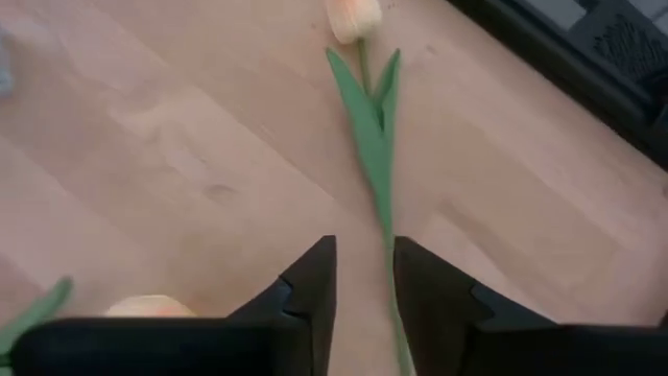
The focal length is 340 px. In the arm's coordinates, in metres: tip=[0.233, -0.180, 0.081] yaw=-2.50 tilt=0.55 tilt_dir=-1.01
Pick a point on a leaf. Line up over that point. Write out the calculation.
Leaf: pixel (43, 309)
Where the gripper would land: (345, 250)
Gap right in the picture ≈ -0.160 m
Gap up in the picture ≈ -0.032 m
Picture right, in the arm's axes = (cos(yaw), sin(yaw)) = (cos(-2.50), sin(-2.50)) = (-0.801, -0.598)
Picture up, in the arm's axes = (-sin(yaw), cos(yaw)) = (0.598, -0.801)
Move = gap right × picture right + gap up × picture up = -0.160 × (-0.801, -0.598) + (-0.032) × (0.598, -0.801) = (0.109, 0.121) m
Goal = tip + move = (0.233, -0.180) + (0.109, 0.121) = (0.342, -0.059) m
Length of the move = √(0.109² + 0.121²) = 0.163 m
Lined up before the move (within 0.02 m)? 0.163 ≥ 0.02, so no
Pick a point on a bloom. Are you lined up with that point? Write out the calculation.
Bloom: pixel (358, 22)
Where the gripper would land: (345, 250)
Gap right in the picture ≈ 0.007 m
Gap up in the picture ≈ 0.135 m
Picture right, in the arm's axes = (cos(yaw), sin(yaw)) = (cos(-2.50), sin(-2.50)) = (-0.801, -0.598)
Picture up, in the arm's axes = (-sin(yaw), cos(yaw)) = (0.598, -0.801)
Move = gap right × picture right + gap up × picture up = 0.007 × (-0.801, -0.598) + 0.135 × (0.598, -0.801) = (0.075, -0.112) m
Goal = tip + move = (0.233, -0.180) + (0.075, -0.112) = (0.308, -0.292) m
Length of the move = √(0.075² + (-0.112)²) = 0.135 m
Lined up (within 0.02 m)? 0.135 ≥ 0.02, so no
